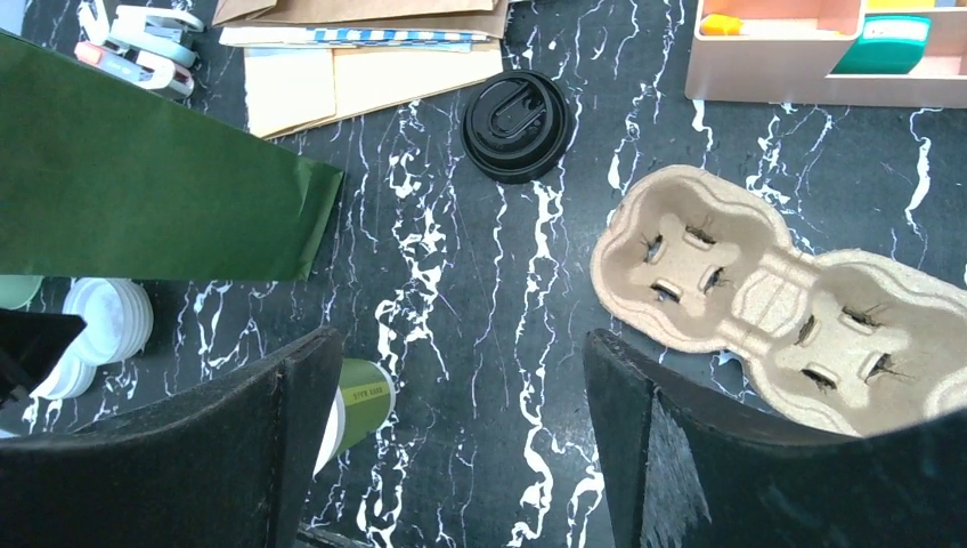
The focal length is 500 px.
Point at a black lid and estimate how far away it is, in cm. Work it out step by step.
Pixel: (514, 131)
Endpoints: (481, 170), (554, 82)
Size in the image = sqrt((554 - 481)^2 + (170 - 82)^2) = 114 px
Real size ≈ 8.9 cm
Distance from the camera = focal length * real size / size in the image = 500 * 8.9 / 114 = 39.0 cm
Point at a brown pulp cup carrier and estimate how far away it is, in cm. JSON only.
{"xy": [844, 325], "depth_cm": 31.0}
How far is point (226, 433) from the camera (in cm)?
8.3
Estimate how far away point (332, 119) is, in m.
0.465
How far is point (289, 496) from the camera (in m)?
0.110
